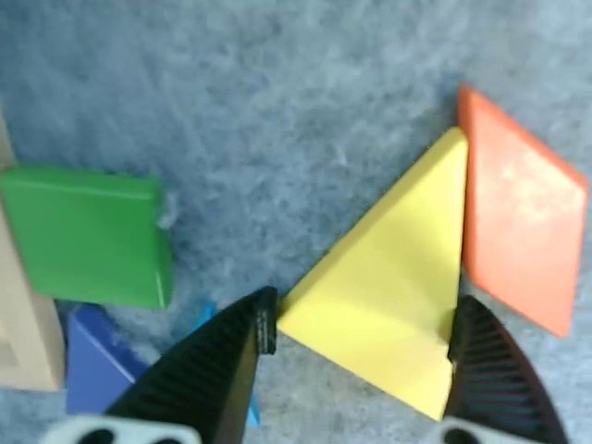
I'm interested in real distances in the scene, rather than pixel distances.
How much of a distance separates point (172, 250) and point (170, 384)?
41 mm

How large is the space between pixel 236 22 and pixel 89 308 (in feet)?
0.296

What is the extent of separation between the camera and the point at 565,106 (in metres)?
0.093

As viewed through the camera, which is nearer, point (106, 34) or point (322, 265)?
point (106, 34)

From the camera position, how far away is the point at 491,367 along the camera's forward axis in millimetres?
89

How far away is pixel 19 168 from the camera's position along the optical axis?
0.327ft

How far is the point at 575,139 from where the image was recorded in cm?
9.7

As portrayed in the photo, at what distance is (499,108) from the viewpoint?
0.093m

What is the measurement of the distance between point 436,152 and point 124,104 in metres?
0.072

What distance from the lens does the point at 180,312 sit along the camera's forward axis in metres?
0.127

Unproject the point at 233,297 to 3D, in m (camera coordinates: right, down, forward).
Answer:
(-0.021, 0.022, 0.123)

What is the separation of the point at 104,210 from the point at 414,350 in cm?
9.1

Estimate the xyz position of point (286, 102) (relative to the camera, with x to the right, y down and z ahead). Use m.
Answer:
(-0.004, -0.027, 0.095)

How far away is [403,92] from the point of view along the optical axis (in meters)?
0.093

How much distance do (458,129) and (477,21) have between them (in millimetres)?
22

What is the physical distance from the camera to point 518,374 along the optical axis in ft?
0.287

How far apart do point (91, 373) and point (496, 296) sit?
0.120 m

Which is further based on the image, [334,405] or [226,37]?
[334,405]

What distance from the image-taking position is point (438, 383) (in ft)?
0.411

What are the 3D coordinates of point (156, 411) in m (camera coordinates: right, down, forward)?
(-0.028, 0.035, 0.078)

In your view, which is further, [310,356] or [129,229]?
[310,356]

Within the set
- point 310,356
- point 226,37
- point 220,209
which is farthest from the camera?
point 310,356

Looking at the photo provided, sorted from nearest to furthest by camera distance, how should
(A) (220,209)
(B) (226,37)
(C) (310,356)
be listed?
(B) (226,37) → (A) (220,209) → (C) (310,356)
